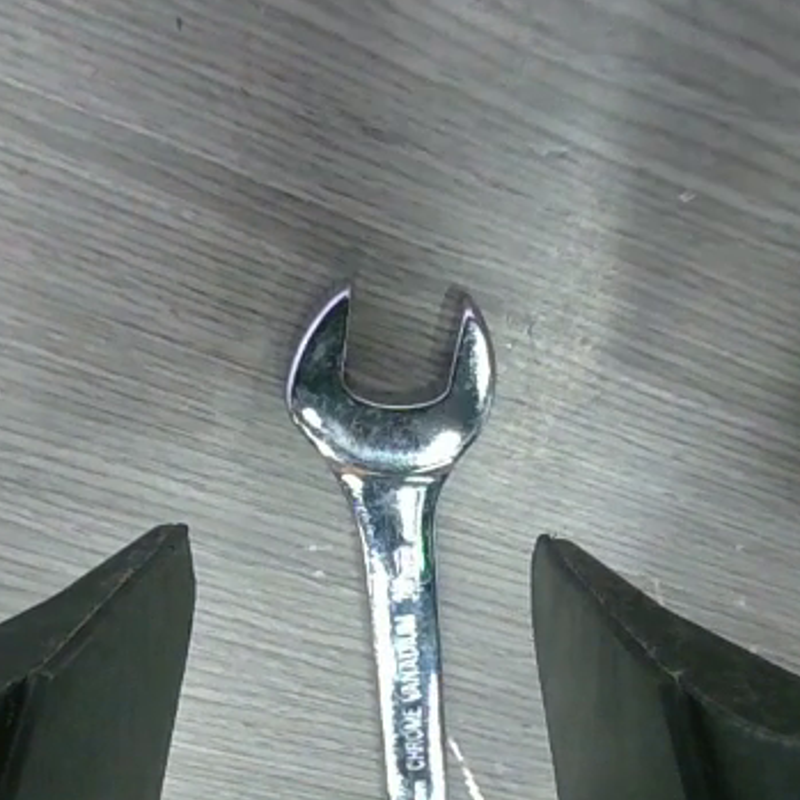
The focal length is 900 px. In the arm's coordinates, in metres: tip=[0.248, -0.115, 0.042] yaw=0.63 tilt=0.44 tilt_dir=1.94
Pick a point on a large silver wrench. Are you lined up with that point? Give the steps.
Large silver wrench: at (388, 455)
Where the gripper would land: (341, 467)
Gap right in the image ≈ 0.009 m
Gap up in the image ≈ 0.002 m
Image right, in the arm's axes = (cos(yaw), sin(yaw)) = (cos(0.63), sin(0.63)) = (0.808, 0.589)
Image up, in the arm's axes = (-sin(yaw), cos(yaw)) = (-0.589, 0.808)
Move = gap right · image right + gap up · image up = 0.009 · (0.808, 0.589) + 0.002 · (-0.589, 0.808) = (0.006, 0.007) m
Goal = tip + move = (0.248, -0.115) + (0.006, 0.007) = (0.254, -0.108) m
Distance to move = √(0.006² + 0.007²) = 0.009 m
Lined up (within 0.02 m)? 0.009 < 0.02, so yes
